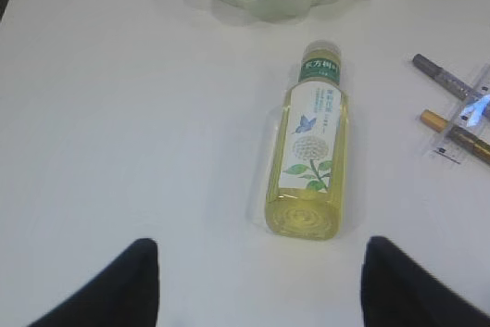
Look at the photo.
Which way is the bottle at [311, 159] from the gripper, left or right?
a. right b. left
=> a
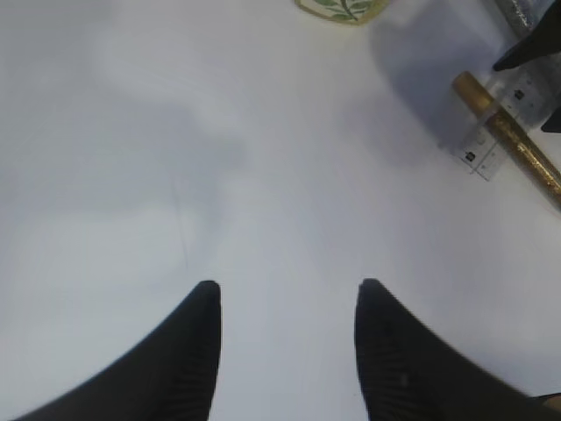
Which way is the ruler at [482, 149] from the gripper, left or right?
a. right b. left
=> a
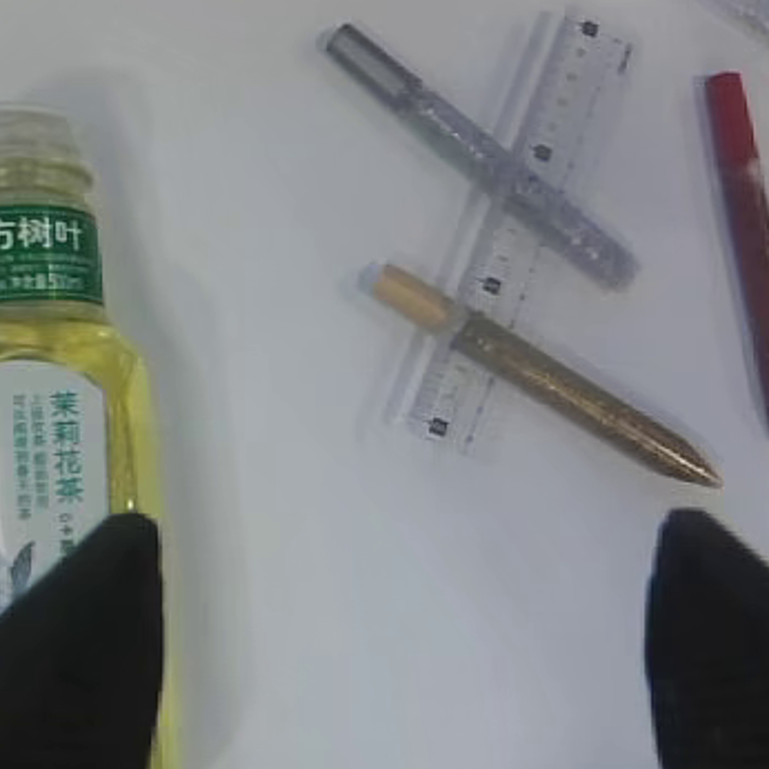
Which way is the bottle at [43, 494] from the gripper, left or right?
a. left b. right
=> a
